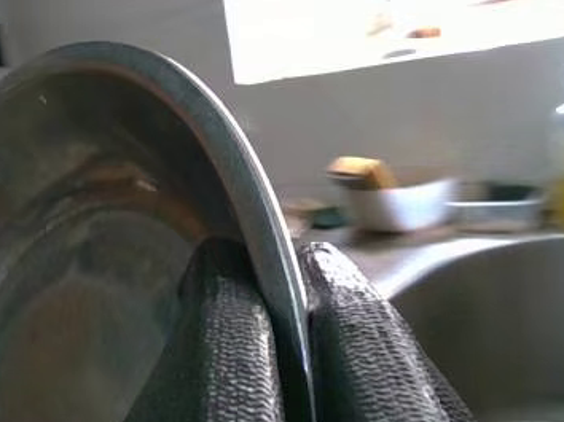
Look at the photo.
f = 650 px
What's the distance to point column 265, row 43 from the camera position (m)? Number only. 1.026
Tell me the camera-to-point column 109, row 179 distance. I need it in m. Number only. 0.160
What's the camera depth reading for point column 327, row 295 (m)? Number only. 0.080
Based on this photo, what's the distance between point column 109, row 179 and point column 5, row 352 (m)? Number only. 0.063
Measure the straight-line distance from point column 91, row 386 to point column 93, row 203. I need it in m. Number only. 0.047
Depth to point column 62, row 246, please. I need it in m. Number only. 0.172
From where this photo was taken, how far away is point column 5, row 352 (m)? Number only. 0.177
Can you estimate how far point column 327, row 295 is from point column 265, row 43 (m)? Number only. 0.987
